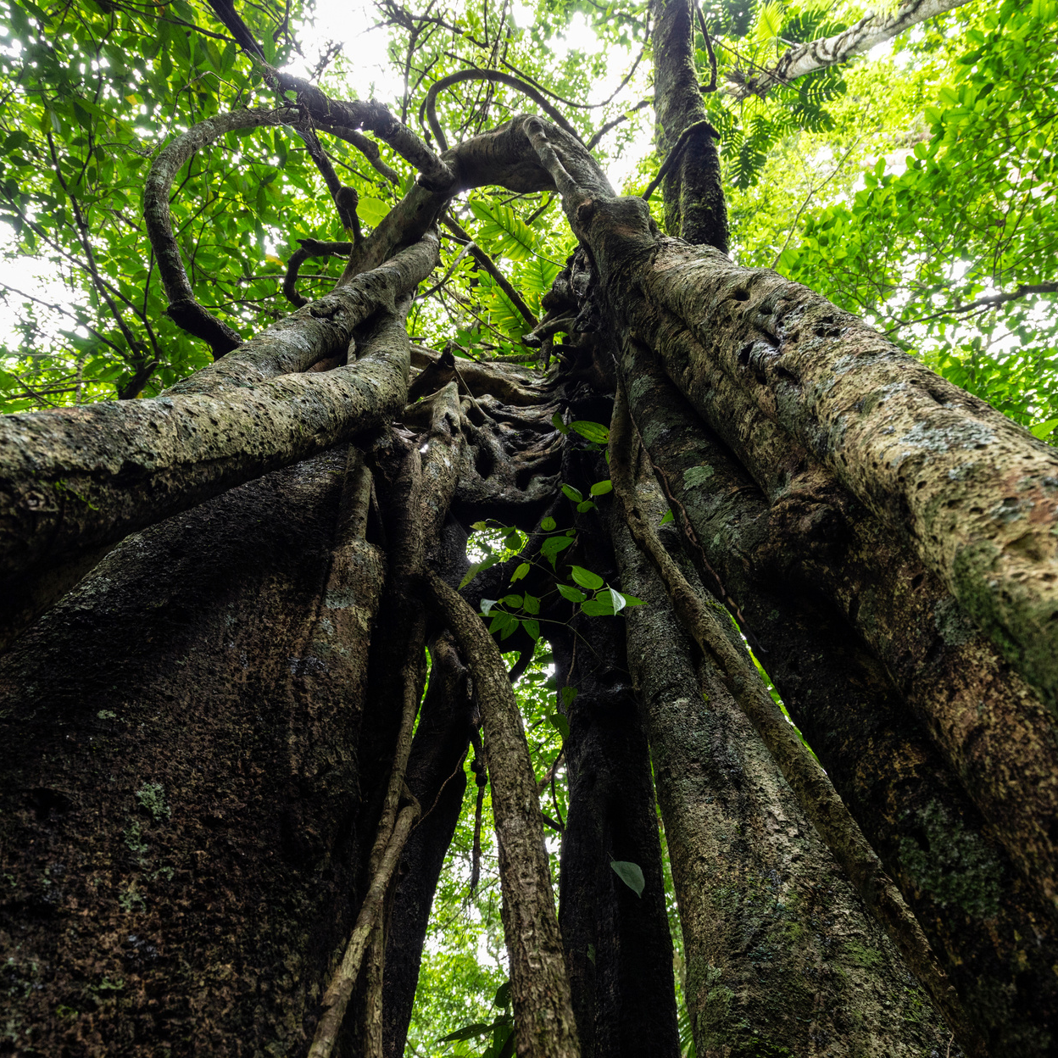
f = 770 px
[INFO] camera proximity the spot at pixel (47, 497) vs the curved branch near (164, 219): the spot at pixel (47, 497)
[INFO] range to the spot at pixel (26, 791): 160 cm
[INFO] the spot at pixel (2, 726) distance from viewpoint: 169 cm
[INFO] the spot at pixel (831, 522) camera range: 178 cm
